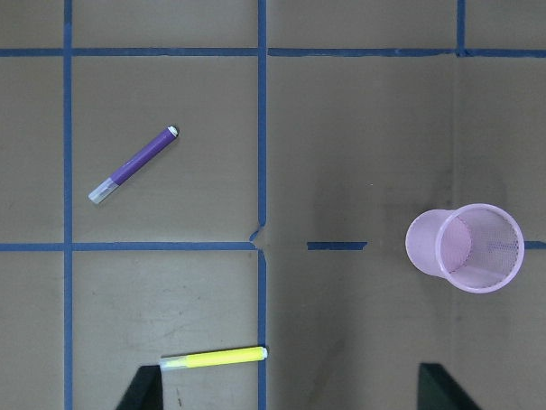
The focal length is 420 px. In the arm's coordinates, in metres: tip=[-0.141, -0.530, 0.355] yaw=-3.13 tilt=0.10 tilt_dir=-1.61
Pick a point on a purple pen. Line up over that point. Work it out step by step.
Purple pen: pixel (168, 135)
Spot straight below the gripper: (268, 263)
Gap right in the image ≈ -0.120 m
Gap up in the image ≈ 0.158 m
Image right, in the arm's axes = (cos(yaw), sin(yaw)) = (cos(-3.13), sin(-3.13)) = (-1.000, -0.012)
Image up, in the arm's axes = (-sin(yaw), cos(yaw)) = (0.012, -1.000)
Move = gap right * image right + gap up * image up = -0.120 * (-1.000, -0.012) + 0.158 * (0.012, -1.000) = (0.122, -0.157) m
Goal = tip + move = (-0.141, -0.530) + (0.122, -0.157) = (-0.019, -0.687) m
Distance to move = sqrt(0.122^2 + (-0.157)^2) = 0.199 m
Lined up already (within 0.02 m)? 0.199 >= 0.02, so no
